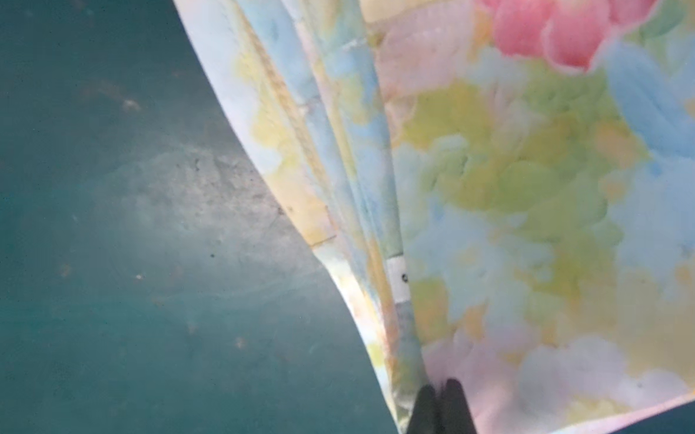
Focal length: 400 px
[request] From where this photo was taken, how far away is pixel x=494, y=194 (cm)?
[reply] 9.9 centimeters
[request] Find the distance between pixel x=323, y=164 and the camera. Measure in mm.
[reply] 105 millimeters
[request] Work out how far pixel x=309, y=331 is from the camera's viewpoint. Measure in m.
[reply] 0.144 meters
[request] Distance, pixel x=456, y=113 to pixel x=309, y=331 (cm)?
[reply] 8.7 centimeters
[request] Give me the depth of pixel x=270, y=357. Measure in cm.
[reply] 14.9 centimeters
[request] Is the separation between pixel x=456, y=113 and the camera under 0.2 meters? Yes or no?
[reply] yes
